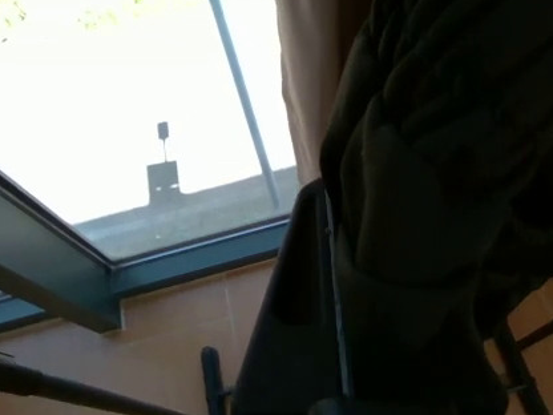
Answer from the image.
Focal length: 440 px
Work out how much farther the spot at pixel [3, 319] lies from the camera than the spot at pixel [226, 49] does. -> Roughly 46.6 cm.
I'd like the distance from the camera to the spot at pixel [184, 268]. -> Roughly 124.0 cm.
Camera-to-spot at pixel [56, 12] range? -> Roughly 63.2 cm.
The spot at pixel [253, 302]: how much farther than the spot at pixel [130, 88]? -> Roughly 43.3 cm.
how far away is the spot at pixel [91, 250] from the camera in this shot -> Roughly 116.8 cm.
